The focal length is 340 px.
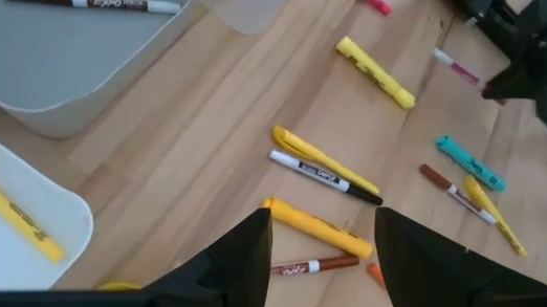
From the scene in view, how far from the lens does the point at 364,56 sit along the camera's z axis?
0.405m

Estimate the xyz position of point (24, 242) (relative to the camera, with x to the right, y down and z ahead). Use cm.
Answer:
(-17.7, 6.4, 25.0)

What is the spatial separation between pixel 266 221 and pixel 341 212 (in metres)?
0.272

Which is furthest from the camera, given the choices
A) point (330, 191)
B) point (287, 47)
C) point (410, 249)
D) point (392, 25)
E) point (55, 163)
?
point (392, 25)

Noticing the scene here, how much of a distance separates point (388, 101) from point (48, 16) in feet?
1.170

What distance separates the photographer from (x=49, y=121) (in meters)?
0.232

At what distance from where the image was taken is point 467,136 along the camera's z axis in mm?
459

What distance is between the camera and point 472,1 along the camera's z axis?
20.05 inches

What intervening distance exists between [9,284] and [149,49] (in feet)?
0.648

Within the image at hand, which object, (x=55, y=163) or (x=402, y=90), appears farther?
(x=402, y=90)

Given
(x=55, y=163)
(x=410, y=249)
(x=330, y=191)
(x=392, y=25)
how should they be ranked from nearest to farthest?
1. (x=410, y=249)
2. (x=55, y=163)
3. (x=330, y=191)
4. (x=392, y=25)

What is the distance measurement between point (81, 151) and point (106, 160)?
2.0cm

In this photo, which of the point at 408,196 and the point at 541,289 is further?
the point at 408,196

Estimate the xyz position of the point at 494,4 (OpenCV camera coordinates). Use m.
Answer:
(0.357, -0.241, 0.531)

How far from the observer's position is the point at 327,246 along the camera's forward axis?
33.7 cm

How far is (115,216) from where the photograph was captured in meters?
0.278

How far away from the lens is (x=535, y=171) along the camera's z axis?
50.0 cm

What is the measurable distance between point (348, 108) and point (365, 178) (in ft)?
0.276

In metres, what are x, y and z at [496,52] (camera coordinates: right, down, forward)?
(0.367, -0.166, 0.539)

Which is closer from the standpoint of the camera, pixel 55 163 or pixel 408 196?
pixel 55 163

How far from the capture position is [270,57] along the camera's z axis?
0.374 metres

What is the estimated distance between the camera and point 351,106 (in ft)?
1.302

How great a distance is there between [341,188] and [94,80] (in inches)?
9.80
